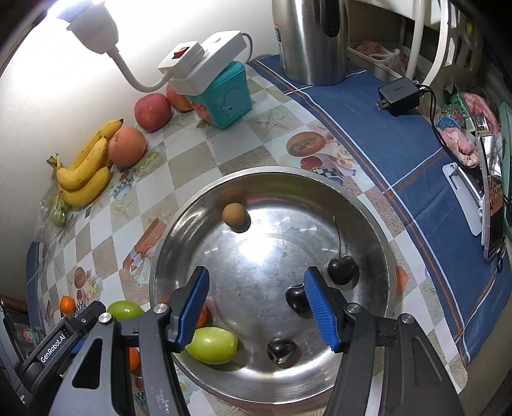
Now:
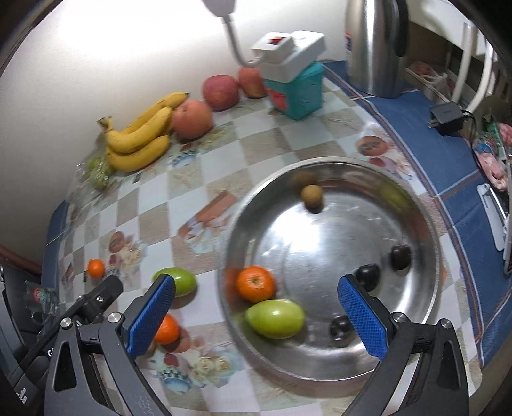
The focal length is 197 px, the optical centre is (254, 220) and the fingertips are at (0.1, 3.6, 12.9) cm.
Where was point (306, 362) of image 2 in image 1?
[251, 385]
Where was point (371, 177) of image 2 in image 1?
[297, 183]
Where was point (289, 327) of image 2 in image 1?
[223, 354]
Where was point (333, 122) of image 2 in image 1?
[262, 124]
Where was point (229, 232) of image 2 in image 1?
[155, 263]
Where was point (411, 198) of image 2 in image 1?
[348, 200]
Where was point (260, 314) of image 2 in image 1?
[194, 342]
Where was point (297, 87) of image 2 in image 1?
[214, 96]
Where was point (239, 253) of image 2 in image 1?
[170, 282]
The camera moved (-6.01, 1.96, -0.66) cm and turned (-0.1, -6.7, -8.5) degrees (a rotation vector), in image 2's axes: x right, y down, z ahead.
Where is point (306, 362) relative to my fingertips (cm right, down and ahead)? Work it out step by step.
Match in image 1: (251, 385)
Lens distortion: too large to triangulate
Depth by eye ≈ 14.6 cm
Right of the camera ≈ 4.9 cm
Down from the camera ≈ 13.5 cm
From the fingertips = (right, down, depth) - fingertips = (4.9, 13.5, 14.6) - (0.1, 3.6, 12.9) = (4.8, 9.9, 1.7) cm
Between the fingers? no
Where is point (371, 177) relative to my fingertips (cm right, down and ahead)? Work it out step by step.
Match in image 1: (297, 183)
Lens distortion: too large to triangulate
Depth by eye ≈ 18.5 cm
Right of the camera ≈ 12.7 cm
Down from the camera ≈ -4.7 cm
From the fingertips = (right, down, depth) - fingertips = (12.7, -4.7, 18.5) - (0.1, 3.6, 12.9) = (12.6, -8.3, 5.6) cm
Between the fingers? no
